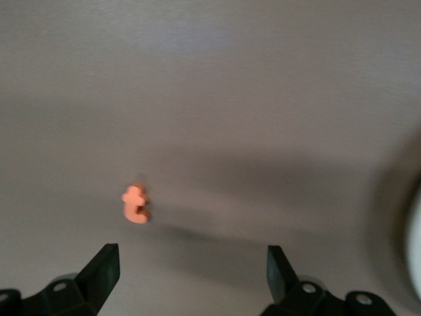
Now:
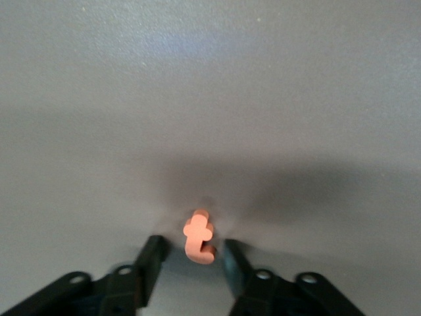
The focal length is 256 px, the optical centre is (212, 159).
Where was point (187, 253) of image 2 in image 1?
[125, 214]
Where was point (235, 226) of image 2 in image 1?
[162, 195]
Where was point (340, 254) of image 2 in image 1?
[240, 217]
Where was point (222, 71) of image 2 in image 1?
[148, 79]
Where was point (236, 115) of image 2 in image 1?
[159, 112]
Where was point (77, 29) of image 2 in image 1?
[37, 43]
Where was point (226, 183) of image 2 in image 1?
[154, 163]
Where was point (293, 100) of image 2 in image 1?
[200, 102]
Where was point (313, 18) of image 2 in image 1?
[212, 42]
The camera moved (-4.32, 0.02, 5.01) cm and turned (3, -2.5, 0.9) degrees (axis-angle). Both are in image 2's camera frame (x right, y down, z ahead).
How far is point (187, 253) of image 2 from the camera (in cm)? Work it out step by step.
Same point in image 1: (125, 214)
Lens distortion: small
Without the rotation = (125, 214) rotated by (-3, 2.5, -0.9) degrees = (137, 229)
Parallax in x = 137 − 187 = -50 px
Pixels from centre = 137 − 212 = -75 px
Depth = (focal length × move right − pixels from centre × move ahead) / parallax = (256 × (-4.32) − (-75) × 5.01) / (-50) = (-1105.92 − (-375.75)) / (-50) = -730.17 / (-50) = 14.6 cm
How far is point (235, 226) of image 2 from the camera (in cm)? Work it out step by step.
Same point in image 1: (162, 195)
Lens distortion: small
Without the rotation = (162, 195) rotated by (-3, 2.5, -0.9) degrees = (174, 209)
Parallax in x = 174 − 235 = -61 px
Pixels from centre = 174 − 212 = -38 px
Depth = (focal length × move right − pixels from centre × move ahead) / parallax = (256 × (-4.32) − (-38) × 5.01) / (-61) = (-1105.92 − (-190.38)) / (-61) = -915.54 / (-61) = 15.0 cm
